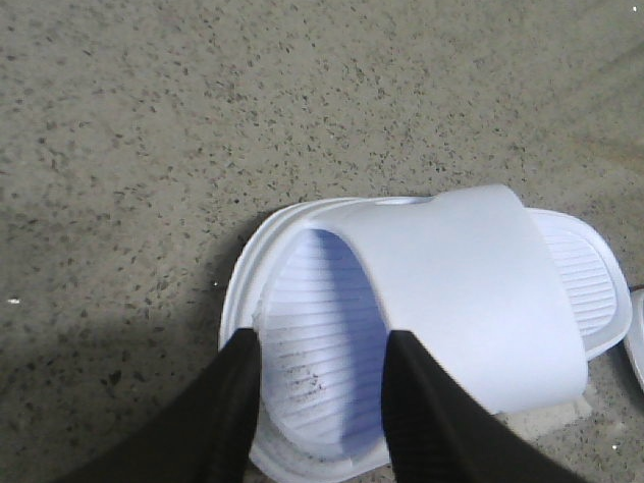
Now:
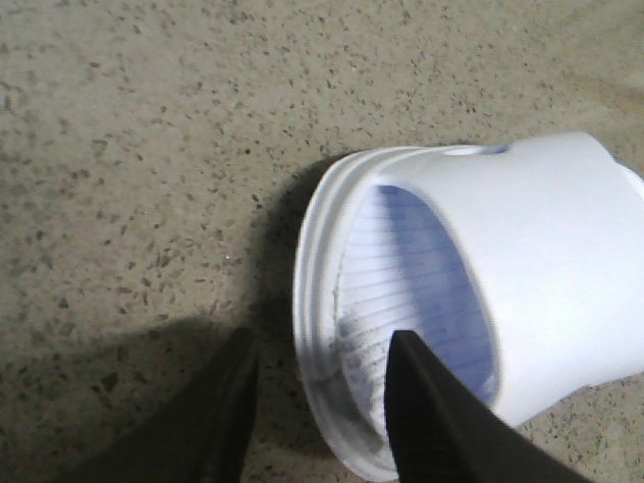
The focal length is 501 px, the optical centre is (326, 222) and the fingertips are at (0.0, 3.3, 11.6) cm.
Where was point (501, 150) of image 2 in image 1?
[428, 200]
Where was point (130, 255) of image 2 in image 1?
[137, 279]
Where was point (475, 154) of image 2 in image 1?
[405, 204]
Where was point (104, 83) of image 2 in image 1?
[125, 149]
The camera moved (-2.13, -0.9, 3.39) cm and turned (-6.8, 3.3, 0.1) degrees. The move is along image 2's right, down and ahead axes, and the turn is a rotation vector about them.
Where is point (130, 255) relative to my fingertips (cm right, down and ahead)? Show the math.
In image 1: (137, 279)
Lens distortion: small
Without the rotation = (137, 279) rotated by (6.8, -3.3, -0.1) degrees = (105, 220)
Disparity in y = 220 - 255 = -35 px
Pixels from centre = 220 - 222 = -2 px
Depth = (focal length * move down - pixels from centre * move ahead) / disparity = (501 * (-0.9) - (-2) * 3.39) / (-35) = (-450.9 - (-6.78)) / (-35) = -444.12 / (-35) = 12.7 cm
Right of the camera = (x - centre x) * depth / focal length = (130 - 326) * 12.7 / 501 = -5.0 cm
Down from the camera = (y - centre y) * depth / focal length = (255 - 222) * 12.7 / 501 = 0.8 cm
From the fingertips = (right, down, depth) - fingertips = (-5.0, 0.8, 12.7) - (0.0, 3.3, 11.6) = (-5.0, -2.5, 1.1) cm
Would the fingertips close on that exact spot? no
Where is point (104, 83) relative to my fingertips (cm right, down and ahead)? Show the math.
In image 1: (125, 149)
Lens distortion: small
Without the rotation = (125, 149) rotated by (6.8, -3.3, -0.1) degrees = (85, 85)
Disparity in x = 85 - 104 = -19 px
Pixels from centre = 85 - 326 = -241 px
Depth = (focal length * move right - pixels from centre * move ahead) / disparity = (501 * (-2.13) - (-241) * 3.39) / (-19) = (-1067.13 - (-816.99)) / (-19) = -250.14 / (-19) = 13.2 cm
Right of the camera = (x - centre x) * depth / focal length = (104 - 326) * 13.2 / 501 = -5.8 cm
Down from the camera = (y - centre y) * depth / focal length = (83 - 222) * 13.2 / 501 = -3.7 cm
From the fingertips = (right, down, depth) - fingertips = (-5.8, -3.7, 13.2) - (0.0, 3.3, 11.6) = (-5.8, -7.0, 1.6) cm
Would the fingertips close on that exact spot? no
